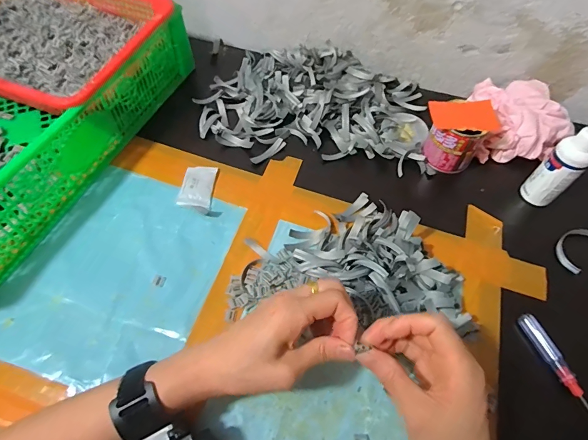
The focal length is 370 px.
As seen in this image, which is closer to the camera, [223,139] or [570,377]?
[570,377]

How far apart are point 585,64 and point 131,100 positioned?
61.6cm

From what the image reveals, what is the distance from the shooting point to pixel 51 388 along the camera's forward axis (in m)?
0.354

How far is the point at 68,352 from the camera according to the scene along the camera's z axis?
0.364 m

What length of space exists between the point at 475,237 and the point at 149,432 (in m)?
0.395

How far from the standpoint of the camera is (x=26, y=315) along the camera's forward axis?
38.3cm

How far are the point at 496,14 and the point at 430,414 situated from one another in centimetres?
49.5

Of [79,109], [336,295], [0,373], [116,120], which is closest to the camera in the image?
[336,295]

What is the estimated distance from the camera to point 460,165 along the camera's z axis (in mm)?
492

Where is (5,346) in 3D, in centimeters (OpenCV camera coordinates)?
(-28.2, 12.4, 36.5)

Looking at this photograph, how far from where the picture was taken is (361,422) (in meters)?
0.342

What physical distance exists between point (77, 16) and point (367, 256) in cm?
54.3

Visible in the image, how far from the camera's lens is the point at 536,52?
0.508 m

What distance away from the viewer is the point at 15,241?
16.29 inches

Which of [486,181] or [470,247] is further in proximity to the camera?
[486,181]

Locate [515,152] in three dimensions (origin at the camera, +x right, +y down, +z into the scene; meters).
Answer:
(0.299, -0.092, 0.506)

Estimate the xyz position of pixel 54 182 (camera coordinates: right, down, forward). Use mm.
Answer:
(-281, -44, 437)

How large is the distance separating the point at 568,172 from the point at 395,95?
25.9 cm

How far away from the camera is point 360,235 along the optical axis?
42.8cm

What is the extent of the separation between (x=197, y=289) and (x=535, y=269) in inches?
15.15

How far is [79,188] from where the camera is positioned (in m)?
0.472

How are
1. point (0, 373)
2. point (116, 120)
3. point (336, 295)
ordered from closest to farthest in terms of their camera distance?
point (336, 295), point (0, 373), point (116, 120)

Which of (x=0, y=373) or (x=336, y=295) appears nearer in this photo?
(x=336, y=295)
